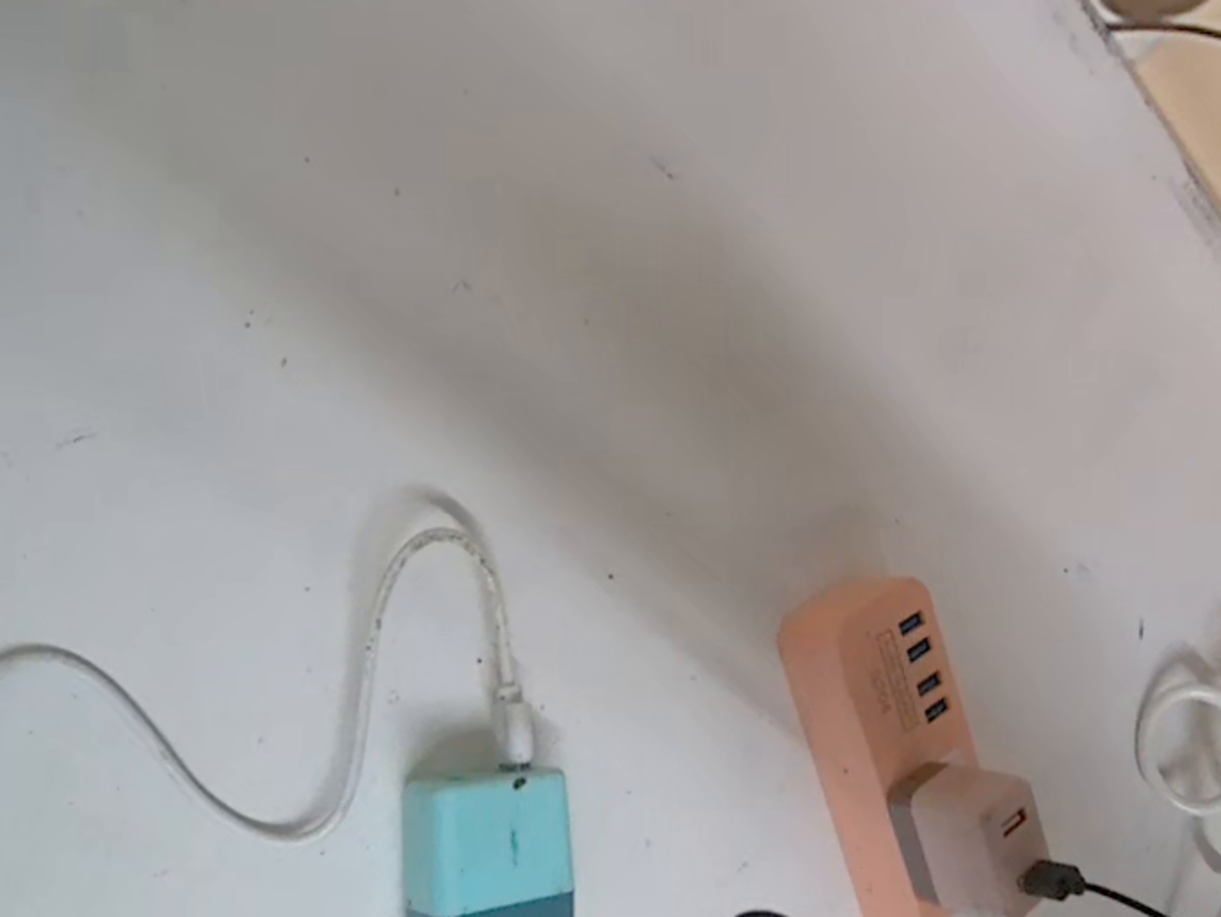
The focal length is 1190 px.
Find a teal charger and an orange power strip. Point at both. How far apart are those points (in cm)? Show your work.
Teal charger: at (485, 823), depth: about 31.5 cm
Orange power strip: at (874, 689), depth: about 40.1 cm
Difference across the image: about 11.2 cm
Depth difference = 40.1 - 31.5 = 8.6 cm
Total distance = sqrt(difference across the image^2 + depth difference^2) = sqrt(11.2^2 + 8.6^2) = 14.1 cm
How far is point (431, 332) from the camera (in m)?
0.338
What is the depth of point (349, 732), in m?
0.318
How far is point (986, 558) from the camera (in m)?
0.485
